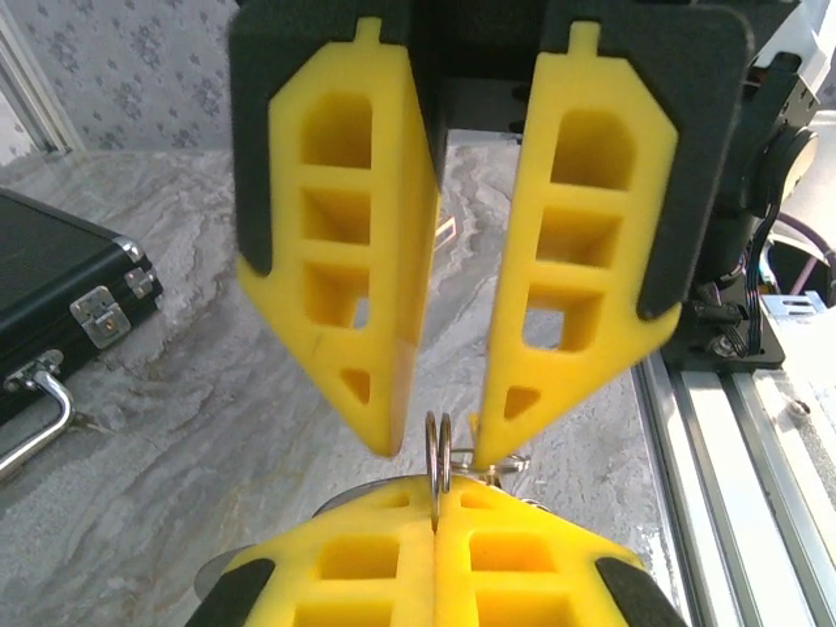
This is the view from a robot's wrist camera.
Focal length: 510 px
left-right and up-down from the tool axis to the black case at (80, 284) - Left 23.2 cm / down 5.5 cm
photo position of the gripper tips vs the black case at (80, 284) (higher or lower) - Lower
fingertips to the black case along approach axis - 24.0 cm
